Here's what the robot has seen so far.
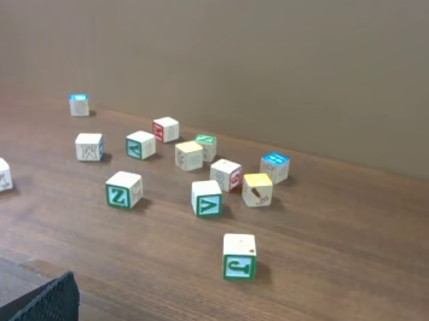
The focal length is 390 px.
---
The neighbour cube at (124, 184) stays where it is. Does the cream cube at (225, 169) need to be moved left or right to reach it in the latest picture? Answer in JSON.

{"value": "left"}

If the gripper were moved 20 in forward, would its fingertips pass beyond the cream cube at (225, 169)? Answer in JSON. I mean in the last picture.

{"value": true}

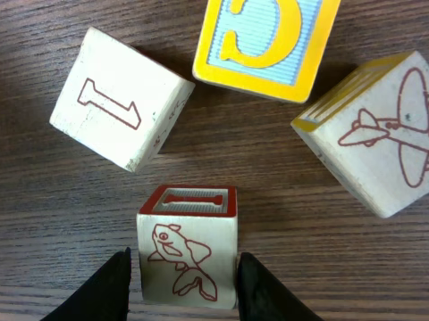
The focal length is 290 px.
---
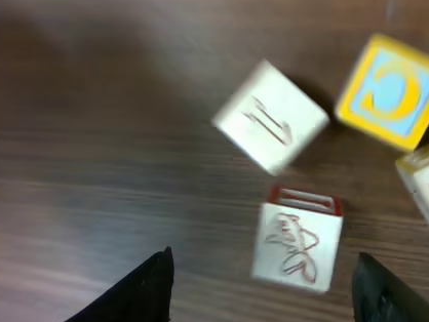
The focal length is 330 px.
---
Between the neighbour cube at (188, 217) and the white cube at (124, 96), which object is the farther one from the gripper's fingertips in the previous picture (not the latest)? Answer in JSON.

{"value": "white cube"}

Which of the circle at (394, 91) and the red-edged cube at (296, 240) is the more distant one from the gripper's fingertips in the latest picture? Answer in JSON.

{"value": "circle"}

